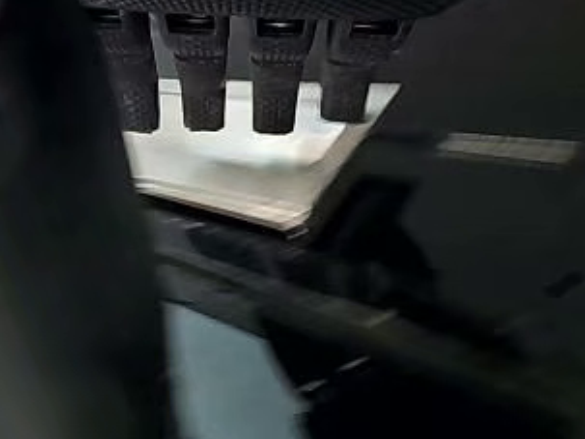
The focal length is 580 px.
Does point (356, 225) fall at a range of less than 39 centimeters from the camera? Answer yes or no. Yes
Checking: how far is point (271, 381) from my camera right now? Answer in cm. 13.5
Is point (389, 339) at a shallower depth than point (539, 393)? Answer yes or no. No
